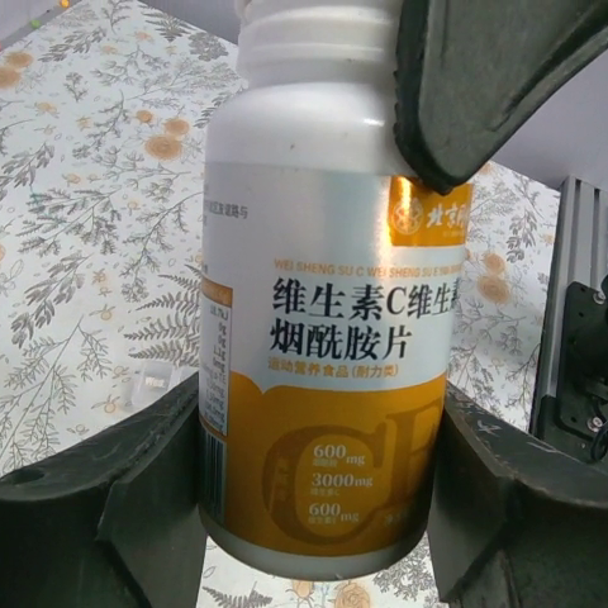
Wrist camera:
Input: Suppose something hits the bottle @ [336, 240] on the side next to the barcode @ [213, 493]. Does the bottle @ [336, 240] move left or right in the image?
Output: right
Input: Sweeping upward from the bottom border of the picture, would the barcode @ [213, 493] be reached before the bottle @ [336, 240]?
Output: yes
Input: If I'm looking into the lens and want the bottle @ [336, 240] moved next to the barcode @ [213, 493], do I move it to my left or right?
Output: right
